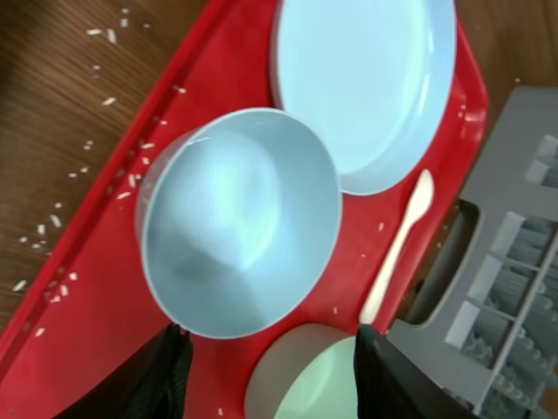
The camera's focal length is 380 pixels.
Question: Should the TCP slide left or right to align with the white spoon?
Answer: In the photo, the white spoon is found to the right of the gripper.

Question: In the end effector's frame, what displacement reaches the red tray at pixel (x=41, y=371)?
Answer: The move that takes the tool tip to the red tray, in its own frame, is 11.7 centimeters left, 8.5 centimeters down and 6.3 centimeters forward.

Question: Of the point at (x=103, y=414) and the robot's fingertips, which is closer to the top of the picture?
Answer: The robot's fingertips are nearer the top of the picture than the point at (x=103, y=414).

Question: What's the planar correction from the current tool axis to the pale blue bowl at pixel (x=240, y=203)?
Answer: The in-plane displacement from the gripper axis to the pale blue bowl at pixel (x=240, y=203) amounts to 2.0 centimeters left and 2.7 centimeters down.

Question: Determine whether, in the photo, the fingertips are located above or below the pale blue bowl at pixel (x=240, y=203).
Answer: In the photo, the fingertips are below the pale blue bowl at pixel (x=240, y=203).

